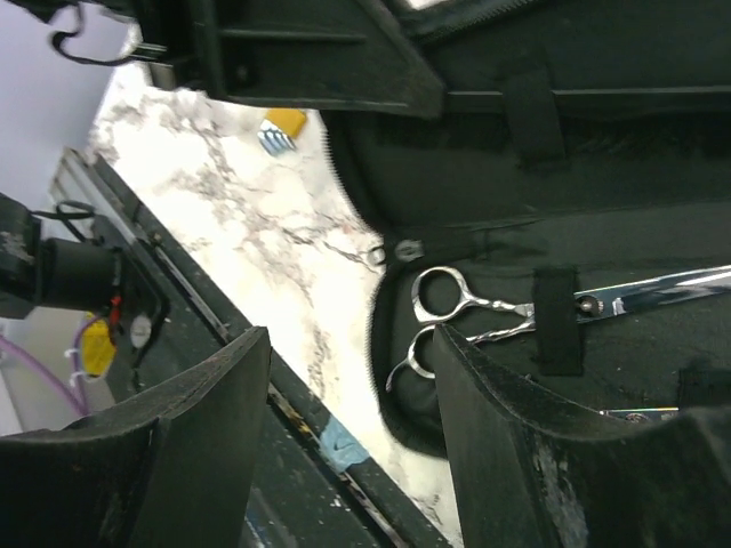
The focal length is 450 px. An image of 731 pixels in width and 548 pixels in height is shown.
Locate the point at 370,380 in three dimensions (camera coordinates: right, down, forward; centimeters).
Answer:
(0.1, 5.5, 23.6)

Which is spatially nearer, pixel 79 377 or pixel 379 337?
pixel 379 337

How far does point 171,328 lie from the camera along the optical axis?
1.199 feet

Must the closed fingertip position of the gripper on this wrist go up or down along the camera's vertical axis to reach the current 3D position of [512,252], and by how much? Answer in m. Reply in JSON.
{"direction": "up", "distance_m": 0.030}

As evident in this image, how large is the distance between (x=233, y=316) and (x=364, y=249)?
0.427 feet

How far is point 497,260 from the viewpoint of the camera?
19.7 cm

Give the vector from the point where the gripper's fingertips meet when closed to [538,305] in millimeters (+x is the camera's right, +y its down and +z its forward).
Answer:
(74, -8, 30)

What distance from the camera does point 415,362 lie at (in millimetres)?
212

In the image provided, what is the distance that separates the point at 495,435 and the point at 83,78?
0.693 meters

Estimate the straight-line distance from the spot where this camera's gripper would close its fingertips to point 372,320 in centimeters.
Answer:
7.7

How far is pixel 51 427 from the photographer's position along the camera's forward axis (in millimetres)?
472

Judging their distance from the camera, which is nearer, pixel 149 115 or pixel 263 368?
pixel 263 368

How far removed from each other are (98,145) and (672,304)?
0.601 meters

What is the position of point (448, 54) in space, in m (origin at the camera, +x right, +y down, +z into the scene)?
(0.027, -0.076, 0.152)

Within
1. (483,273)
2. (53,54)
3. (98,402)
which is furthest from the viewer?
(53,54)

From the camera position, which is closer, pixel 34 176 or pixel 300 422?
pixel 300 422

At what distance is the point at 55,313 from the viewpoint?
525 millimetres

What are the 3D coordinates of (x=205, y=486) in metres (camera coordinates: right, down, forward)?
(-0.032, 0.041, 0.087)

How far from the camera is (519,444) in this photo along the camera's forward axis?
0.062m

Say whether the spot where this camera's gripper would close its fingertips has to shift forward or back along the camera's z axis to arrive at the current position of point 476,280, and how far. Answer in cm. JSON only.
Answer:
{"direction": "forward", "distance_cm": 5.2}

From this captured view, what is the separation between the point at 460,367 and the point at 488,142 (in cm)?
10.0

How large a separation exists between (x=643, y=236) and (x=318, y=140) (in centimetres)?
20.0

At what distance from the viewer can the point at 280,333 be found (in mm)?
285

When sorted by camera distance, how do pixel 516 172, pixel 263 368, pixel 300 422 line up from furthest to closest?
pixel 300 422
pixel 516 172
pixel 263 368

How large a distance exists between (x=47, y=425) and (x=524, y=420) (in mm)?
573

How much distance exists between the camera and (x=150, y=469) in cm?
6.6

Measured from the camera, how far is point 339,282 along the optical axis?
26.1 centimetres
